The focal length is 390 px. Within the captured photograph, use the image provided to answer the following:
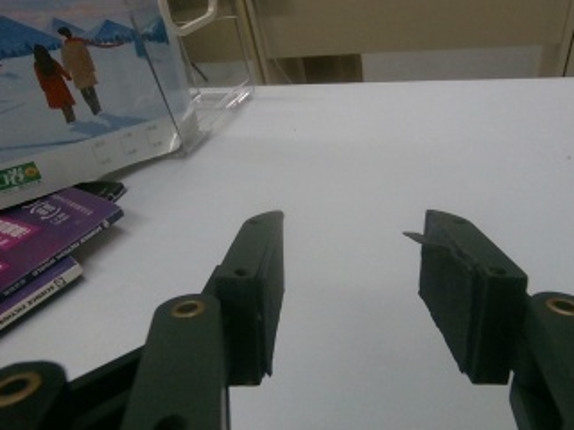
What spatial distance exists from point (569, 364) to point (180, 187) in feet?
0.988

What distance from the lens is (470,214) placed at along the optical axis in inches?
8.97

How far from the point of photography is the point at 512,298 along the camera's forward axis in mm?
66

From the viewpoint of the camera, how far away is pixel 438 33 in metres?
1.392

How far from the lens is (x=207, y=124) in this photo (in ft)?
1.265

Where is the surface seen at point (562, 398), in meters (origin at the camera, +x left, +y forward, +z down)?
(-0.037, 0.050, 0.025)

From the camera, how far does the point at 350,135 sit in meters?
0.332

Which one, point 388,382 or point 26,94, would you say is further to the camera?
point 26,94

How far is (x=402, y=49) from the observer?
148.2 centimetres

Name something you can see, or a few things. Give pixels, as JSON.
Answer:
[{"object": "clear acrylic holder", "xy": [182, 88]}]

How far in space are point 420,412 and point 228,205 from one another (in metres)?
0.188

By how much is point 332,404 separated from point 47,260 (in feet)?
0.632

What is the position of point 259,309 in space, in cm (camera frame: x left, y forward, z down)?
(0.5, 7.6, 1.8)

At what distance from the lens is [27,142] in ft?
0.952

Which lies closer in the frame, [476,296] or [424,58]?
[476,296]

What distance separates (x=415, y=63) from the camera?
2105 millimetres

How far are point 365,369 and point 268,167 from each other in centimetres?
18.9

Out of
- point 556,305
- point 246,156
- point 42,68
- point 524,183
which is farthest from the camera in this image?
point 246,156
